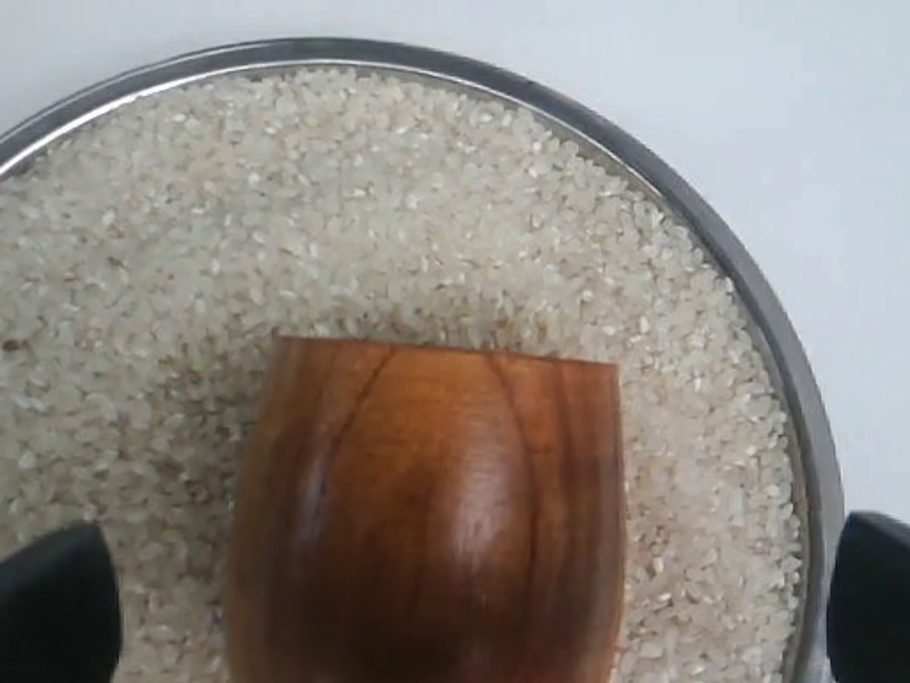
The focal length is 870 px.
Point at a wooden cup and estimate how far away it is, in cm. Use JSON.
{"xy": [428, 568], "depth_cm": 13.0}
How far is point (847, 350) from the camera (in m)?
0.250
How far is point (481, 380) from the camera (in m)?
0.135
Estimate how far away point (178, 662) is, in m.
0.179
